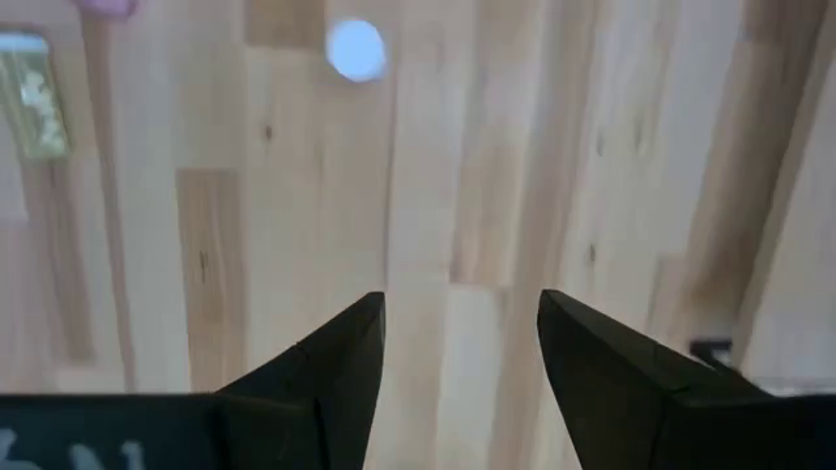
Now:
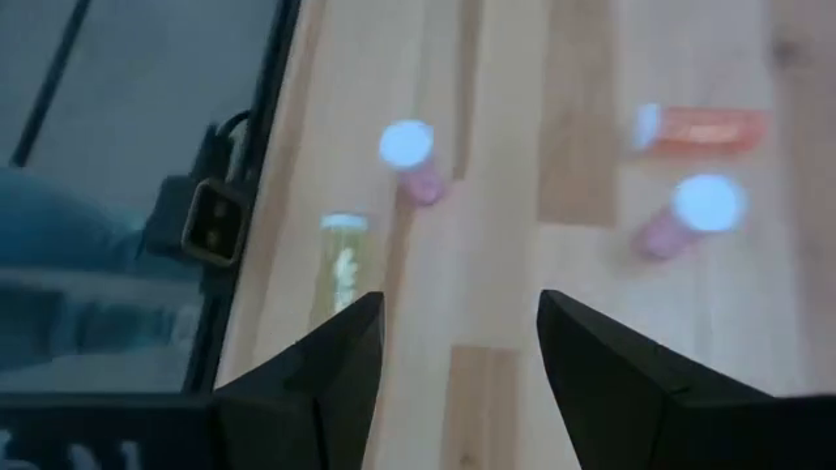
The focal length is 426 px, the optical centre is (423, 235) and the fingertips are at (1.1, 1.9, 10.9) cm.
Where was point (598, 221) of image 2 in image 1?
[305, 45]
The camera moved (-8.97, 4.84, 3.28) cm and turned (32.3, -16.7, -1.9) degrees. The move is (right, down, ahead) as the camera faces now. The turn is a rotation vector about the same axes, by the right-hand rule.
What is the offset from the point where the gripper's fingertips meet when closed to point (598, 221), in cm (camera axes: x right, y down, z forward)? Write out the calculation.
Match in image 1: (305, 45)
Lens distortion: small
With the camera's turn undone = (305, 45) rotated by (-32.3, 16.7, 1.9) degrees = (441, 299)
Disparity in x = 441 - 598 = -157 px
Pixels from centre = 441 - 423 = 18 px
Depth = (focal length * move right - pixels from centre * move ahead) / disparity = (426 * (-8.97) - 18 * 3.28) / (-157) = (-3821.22 - 59.04) / (-157) = -3880.26 / (-157) = 24.7 cm
Right of the camera = (x - centre x) * depth / focal length = (598 - 423) * 24.7 / 426 = 10.1 cm
Down from the camera = (y - centre y) * depth / focal length = (221 - 235) * 24.7 / 426 = -0.8 cm
Offset = (right, down, depth) - fingertips = (10.1, -0.8, 24.7) - (1.1, 1.9, 10.9) = (9.0, -2.7, 13.8) cm
Would the fingertips close on that exact spot? no
